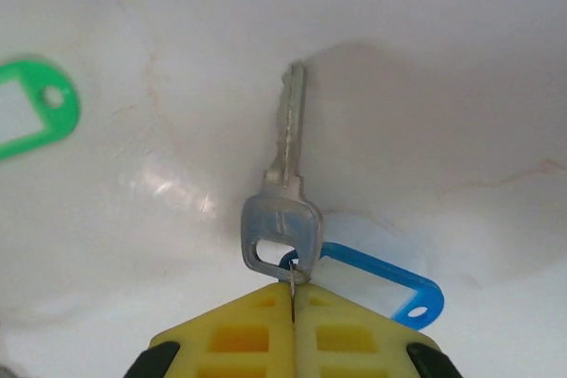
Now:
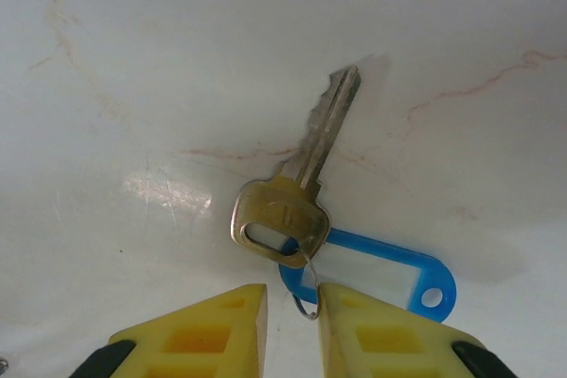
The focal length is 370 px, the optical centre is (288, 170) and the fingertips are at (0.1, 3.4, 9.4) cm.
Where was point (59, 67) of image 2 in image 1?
[144, 113]
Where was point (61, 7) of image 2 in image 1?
[157, 64]
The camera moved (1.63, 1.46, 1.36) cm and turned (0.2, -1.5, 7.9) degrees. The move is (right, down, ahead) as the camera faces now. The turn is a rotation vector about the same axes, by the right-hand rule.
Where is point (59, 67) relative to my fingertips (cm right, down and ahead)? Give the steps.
In image 1: (144, 113)
Lens distortion: small
Corrected for the turn = (144, 113) rotated by (-0.2, 1.5, -7.9) degrees = (149, 134)
Parallax in x = 149 - 59 = 90 px
Pixels from centre = 149 - 288 = -139 px
Depth = (focal length * move right - pixels from centre * move ahead) / parallax = (370 * 1.63 - (-139) * 1.36) / 90 = (603.1 - (-189.04)) / 90 = 792.14 / 90 = 8.8 cm
Right of the camera = (x - centre x) * depth / focal length = (59 - 288) * 8.8 / 370 = -5.4 cm
Down from the camera = (y - centre y) * depth / focal length = (67 - 170) * 8.8 / 370 = -2.4 cm
Offset = (right, down, depth) - fingertips = (-5.4, -2.4, 8.8) - (0.1, 3.4, 9.4) = (-5.5, -5.8, -0.6) cm
Between the fingers? no
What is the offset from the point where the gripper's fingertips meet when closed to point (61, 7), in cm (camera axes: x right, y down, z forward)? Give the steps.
In image 1: (157, 64)
Lens distortion: small
Corrected for the turn = (157, 64) rotated by (-0.2, 1.5, -7.9) degrees = (155, 85)
Parallax in x = 155 - 61 = 94 px
Pixels from centre = 155 - 288 = -133 px
Depth = (focal length * move right - pixels from centre * move ahead) / parallax = (370 * 1.63 - (-133) * 1.36) / 94 = (603.1 - (-180.88)) / 94 = 783.98 / 94 = 8.3 cm
Right of the camera = (x - centre x) * depth / focal length = (61 - 288) * 8.3 / 370 = -5.1 cm
Down from the camera = (y - centre y) * depth / focal length = (7 - 170) * 8.3 / 370 = -3.7 cm
Offset = (right, down, depth) - fingertips = (-5.1, -3.7, 8.3) - (0.1, 3.4, 9.4) = (-5.2, -7.1, -1.1) cm
Between the fingers? no
